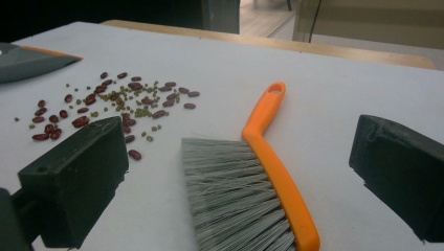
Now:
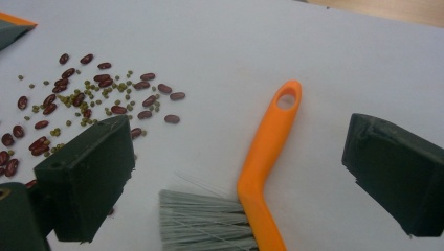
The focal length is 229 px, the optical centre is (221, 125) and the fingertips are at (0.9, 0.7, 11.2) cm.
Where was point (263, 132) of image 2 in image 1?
[260, 105]
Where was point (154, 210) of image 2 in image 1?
[175, 155]
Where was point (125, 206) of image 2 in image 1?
[150, 155]
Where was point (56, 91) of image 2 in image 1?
[96, 92]
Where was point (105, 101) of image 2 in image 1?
[136, 97]
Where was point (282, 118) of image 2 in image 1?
[273, 98]
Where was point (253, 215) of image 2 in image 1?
[256, 145]
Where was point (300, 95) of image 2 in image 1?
[284, 88]
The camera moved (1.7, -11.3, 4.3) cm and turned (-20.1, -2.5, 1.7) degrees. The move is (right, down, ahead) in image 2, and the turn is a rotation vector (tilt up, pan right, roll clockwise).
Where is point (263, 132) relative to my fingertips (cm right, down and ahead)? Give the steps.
Match in image 1: (260, 105)
Lens distortion: small
With the camera's turn undone = (260, 105) rotated by (20.1, 2.5, -1.7) degrees = (273, 16)
Parallax in y = 16 − 132 = -116 px
Pixels from centre = 16 − 125 = -109 px
Depth = (focal length × move down − pixels from centre × move ahead) / parallax = (229 × (-11.3) − (-109) × 4.3) / (-116) = (-2587.7 − (-468.7)) / (-116) = -2119 / (-116) = 18.3 cm
Right of the camera = (x − centre x) × depth / focal length = (263 − 221) × 18.3 / 229 = 3.4 cm
Down from the camera = (y − centre y) × depth / focal length = (132 − 125) × 18.3 / 229 = 0.6 cm
From the fingertips = (right, down, depth) − fingertips = (3.4, 0.6, 18.3) − (0.9, 0.7, 11.2) = (2.5, -0.1, 7.1) cm
If I closed now, would that point be between the fingertips? no
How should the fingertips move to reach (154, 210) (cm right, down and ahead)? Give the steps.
Match in image 1: (175, 155)
Lens distortion: small
With the camera's turn undone = (175, 155) rotated by (20.1, 2.5, -1.7) degrees = (185, 75)
Parallax in y = 75 − 210 = -135 px
Pixels from centre = 75 − 125 = -50 px
Depth = (focal length × move down − pixels from centre × move ahead) / parallax = (229 × (-11.3) − (-50) × 4.3) / (-135) = (-2587.7 − (-215)) / (-135) = -2372.7 / (-135) = 17.6 cm
Right of the camera = (x − centre x) × depth / focal length = (154 − 221) × 17.6 / 229 = -5.1 cm
Down from the camera = (y − centre y) × depth / focal length = (210 − 125) × 17.6 / 229 = 6.5 cm
From the fingertips = (right, down, depth) − fingertips = (-5.1, 6.5, 17.6) − (0.9, 0.7, 11.2) = (-6.0, 5.8, 6.4) cm
If I closed now, would that point be between the fingertips? no
